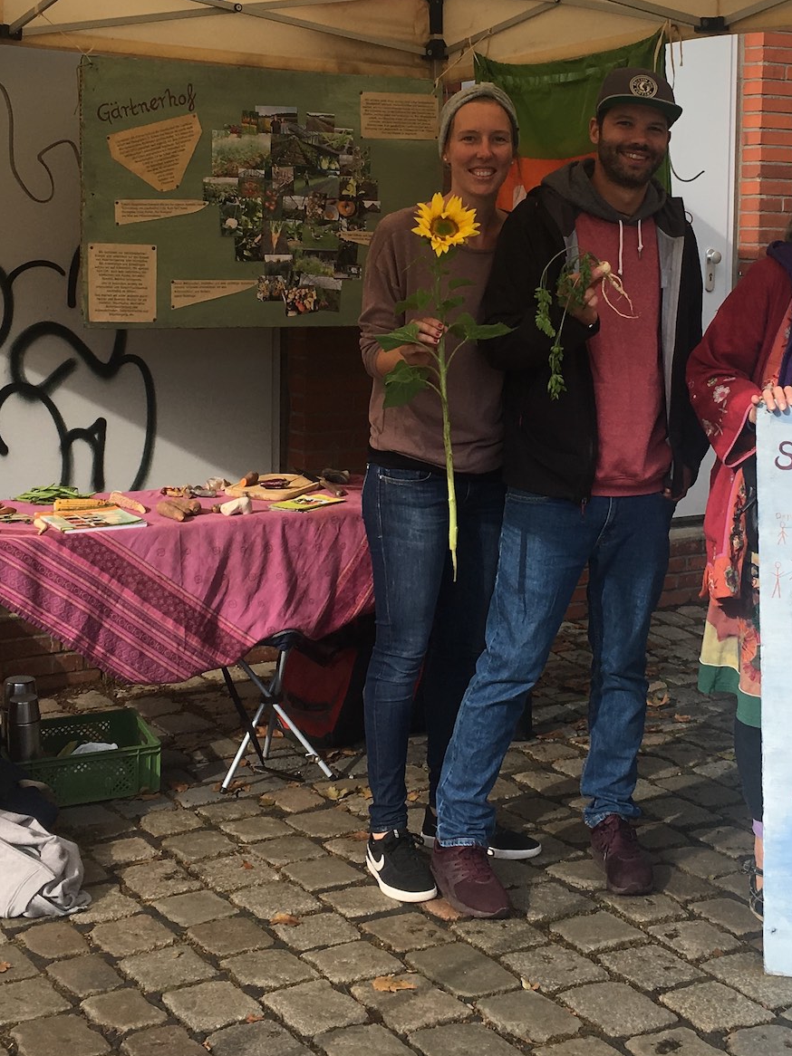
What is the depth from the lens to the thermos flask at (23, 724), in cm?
492.6
